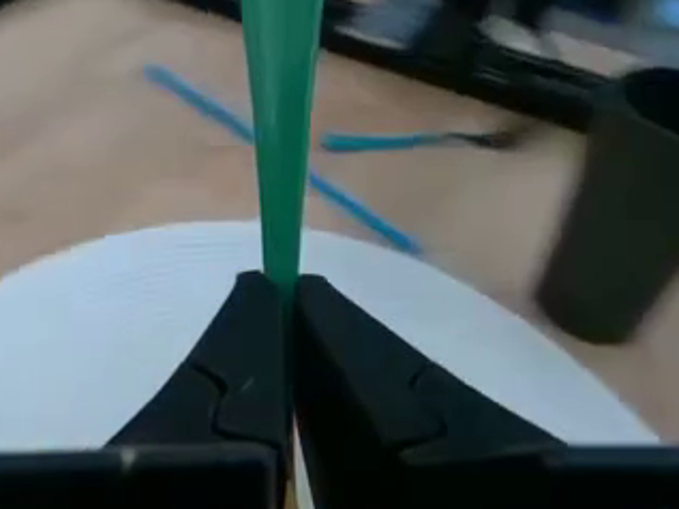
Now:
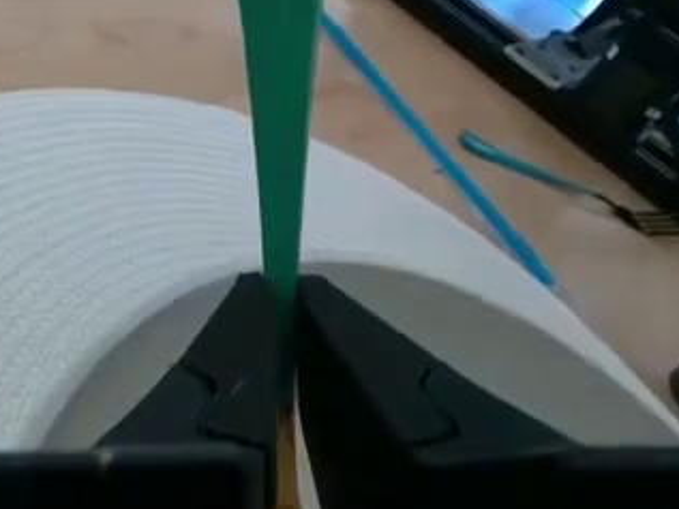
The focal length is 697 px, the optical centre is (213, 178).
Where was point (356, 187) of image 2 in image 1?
[234, 249]
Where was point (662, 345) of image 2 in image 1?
[524, 253]
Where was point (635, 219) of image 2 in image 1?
[487, 140]
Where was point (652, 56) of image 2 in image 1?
out of view
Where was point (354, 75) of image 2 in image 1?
[217, 131]
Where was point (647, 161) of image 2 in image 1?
[488, 77]
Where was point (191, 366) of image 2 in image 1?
on the gripper
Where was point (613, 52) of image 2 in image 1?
out of view
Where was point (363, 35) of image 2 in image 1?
[218, 82]
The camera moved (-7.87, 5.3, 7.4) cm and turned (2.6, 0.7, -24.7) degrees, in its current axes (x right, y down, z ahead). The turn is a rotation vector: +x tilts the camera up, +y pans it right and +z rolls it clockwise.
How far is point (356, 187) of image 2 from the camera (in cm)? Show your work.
In image 1: (234, 249)
Lens distortion: small
Without the rotation = (234, 249) rotated by (-2.6, -0.7, 24.7) degrees = (187, 281)
Shift in x = 187 − 356 = -169 px
Pixels from centre = 187 − 213 = -26 px
Depth = (focal length × move right − pixels from centre × move ahead) / shift = (697 × (-7.87) − (-26) × 7.4) / (-169) = (-5485.39 − (-192.4)) / (-169) = -5292.99 / (-169) = 31.3 cm
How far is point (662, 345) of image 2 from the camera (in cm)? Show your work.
In image 1: (524, 253)
Lens distortion: small
Without the rotation = (524, 253) rotated by (-2.6, -0.7, 24.7) degrees = (450, 406)
Shift in x = 450 − 662 = -212 px
Pixels from centre = 450 − 213 = 237 px
Depth = (focal length × move right − pixels from centre × move ahead) / shift = (697 × (-7.87) − 237 × 7.4) / (-212) = (-5485.39 − 1753.8) / (-212) = -7239.19 / (-212) = 34.1 cm
